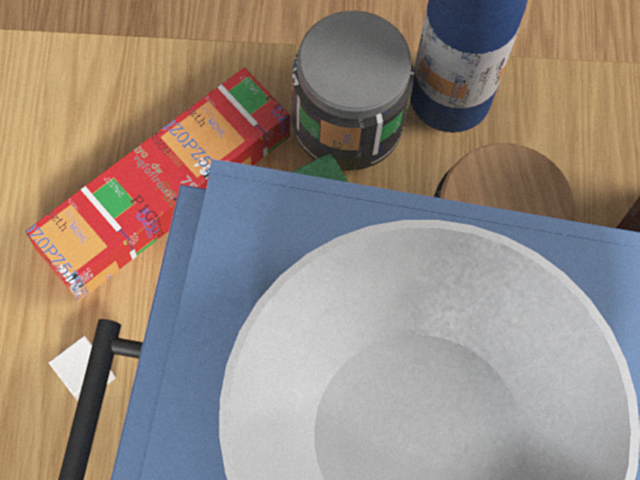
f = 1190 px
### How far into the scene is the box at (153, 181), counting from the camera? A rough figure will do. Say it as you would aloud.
Seventy-nine centimetres.

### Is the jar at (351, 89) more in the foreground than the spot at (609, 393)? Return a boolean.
False

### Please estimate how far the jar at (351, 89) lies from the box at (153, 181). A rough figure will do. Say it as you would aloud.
Fifteen centimetres.

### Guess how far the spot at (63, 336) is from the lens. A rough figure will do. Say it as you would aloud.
Seventy-nine centimetres.

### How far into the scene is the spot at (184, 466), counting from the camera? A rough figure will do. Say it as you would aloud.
Forty-three centimetres.

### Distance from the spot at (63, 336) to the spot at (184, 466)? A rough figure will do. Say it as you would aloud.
Thirty-nine centimetres.

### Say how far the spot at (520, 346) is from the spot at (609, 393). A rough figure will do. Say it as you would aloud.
Four centimetres.

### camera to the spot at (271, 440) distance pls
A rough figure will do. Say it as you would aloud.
Forty-one centimetres.

